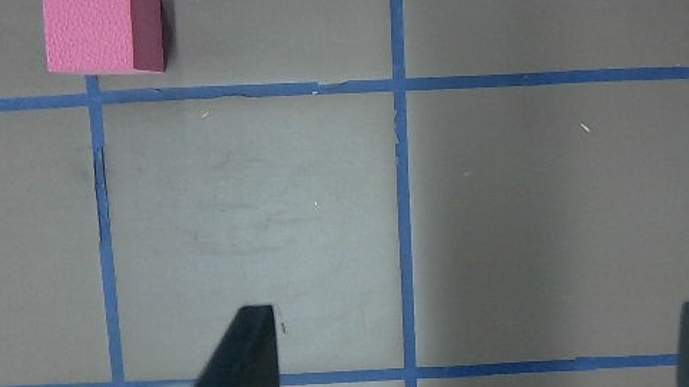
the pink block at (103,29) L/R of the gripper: left
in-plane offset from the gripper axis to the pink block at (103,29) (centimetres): left by 24.3, up by 5.9
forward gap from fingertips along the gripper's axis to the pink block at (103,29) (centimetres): 31.6
